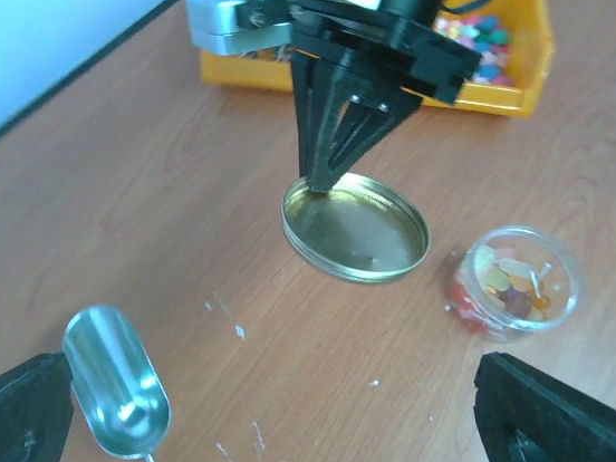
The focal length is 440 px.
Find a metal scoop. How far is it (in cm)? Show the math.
Pixel: (117, 393)
Edges: (85, 417), (160, 382)
Apparent size = sqrt((160 - 85)**2 + (417 - 382)**2) = 83 px
Physical size ~ 5.8 cm
Distance from the camera = focal length * physical size / apparent size = 440 * 5.8 / 83 = 30.7 cm
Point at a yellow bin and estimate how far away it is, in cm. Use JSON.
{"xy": [530, 78], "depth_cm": 44.4}
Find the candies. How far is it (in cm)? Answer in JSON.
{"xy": [503, 284], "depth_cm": 38.0}
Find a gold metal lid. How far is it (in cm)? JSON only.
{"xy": [356, 229], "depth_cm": 24.9}
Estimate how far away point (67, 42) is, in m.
0.578
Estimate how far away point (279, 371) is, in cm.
37.0
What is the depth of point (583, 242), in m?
0.409
